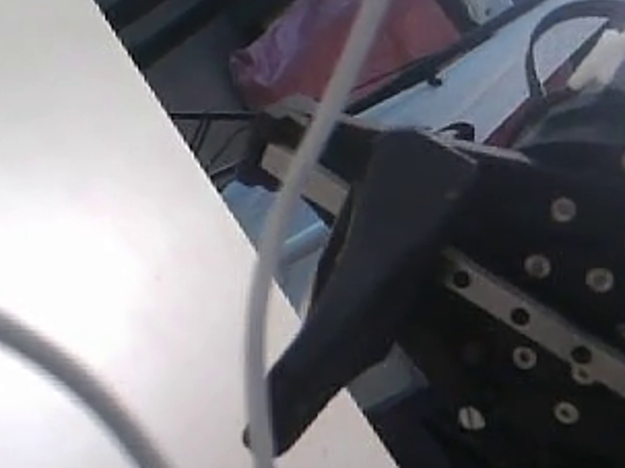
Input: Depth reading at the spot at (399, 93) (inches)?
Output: 98.2
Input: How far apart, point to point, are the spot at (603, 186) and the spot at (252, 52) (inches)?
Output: 137.3
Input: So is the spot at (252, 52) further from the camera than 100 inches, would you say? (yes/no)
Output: yes
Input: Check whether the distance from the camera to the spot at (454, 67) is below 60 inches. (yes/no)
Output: no
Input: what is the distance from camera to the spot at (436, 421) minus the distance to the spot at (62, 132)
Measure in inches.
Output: 18.8
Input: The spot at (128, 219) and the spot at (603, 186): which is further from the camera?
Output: spot at (128, 219)
